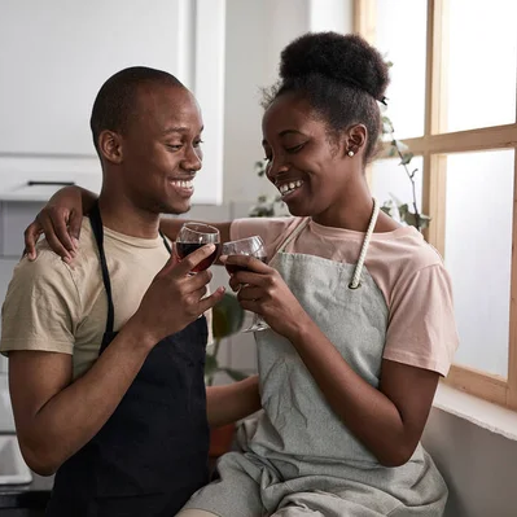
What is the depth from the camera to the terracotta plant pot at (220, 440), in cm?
241.0
